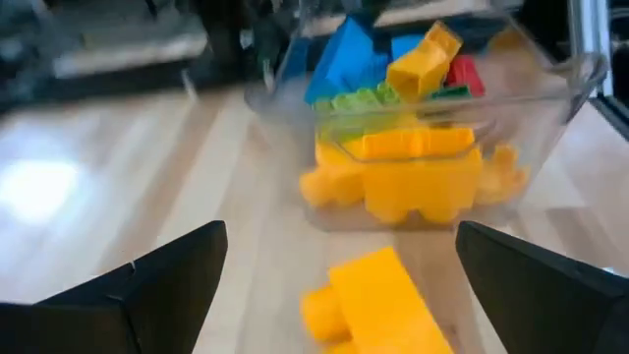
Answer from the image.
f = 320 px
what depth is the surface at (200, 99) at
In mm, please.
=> 419 mm
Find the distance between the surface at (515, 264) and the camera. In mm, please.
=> 79 mm
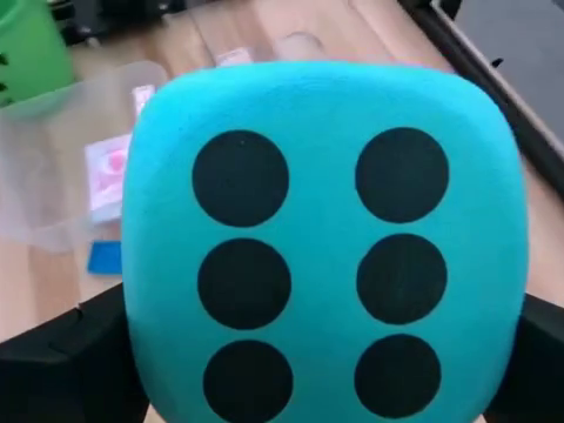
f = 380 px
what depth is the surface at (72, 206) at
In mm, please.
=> 416 mm
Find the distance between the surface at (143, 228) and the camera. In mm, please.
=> 67 mm
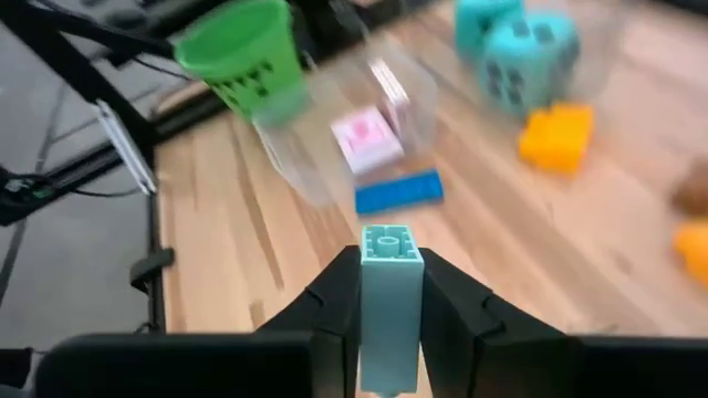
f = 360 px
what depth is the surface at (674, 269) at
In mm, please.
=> 289 mm
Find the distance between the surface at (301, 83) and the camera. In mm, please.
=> 538 mm
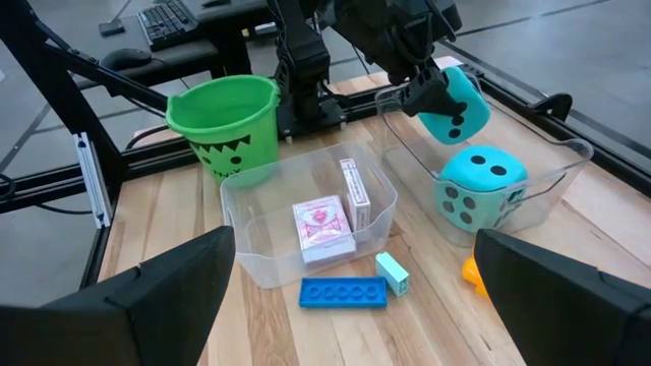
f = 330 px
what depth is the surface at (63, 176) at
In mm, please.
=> 601 mm
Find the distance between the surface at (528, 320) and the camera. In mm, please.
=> 83 mm
